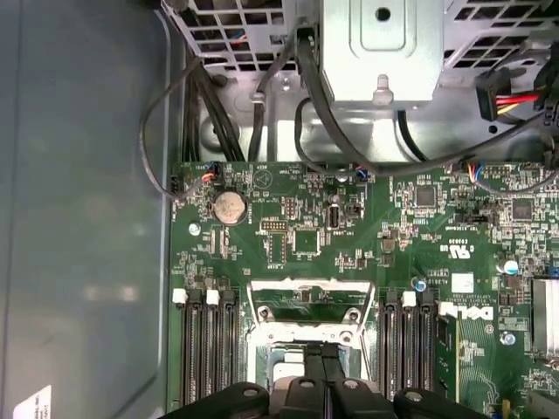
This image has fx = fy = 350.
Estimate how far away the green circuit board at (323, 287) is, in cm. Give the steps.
Physical size ≈ 22.6 cm
Endpoints: (170, 284), (532, 293)
Size in the image = √((532 − 170)² + (293 − 284)²) = 362 px
Distance from the camera = focal length × physical size ÷ size in the image = 350 × 22.6 ÷ 362 = 21.9 cm
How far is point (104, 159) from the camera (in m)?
0.153
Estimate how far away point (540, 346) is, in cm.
20.4
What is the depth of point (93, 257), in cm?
14.6
